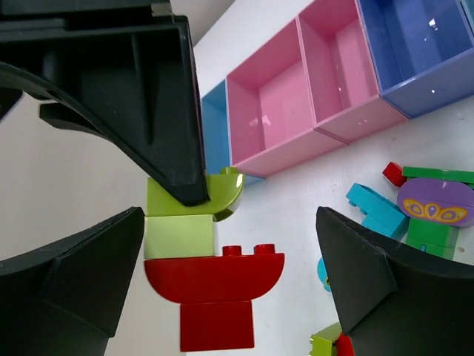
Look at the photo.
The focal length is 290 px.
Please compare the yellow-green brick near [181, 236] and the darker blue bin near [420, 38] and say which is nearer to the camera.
The yellow-green brick is in front.
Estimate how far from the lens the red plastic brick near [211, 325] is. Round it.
I'd say 5 inches.
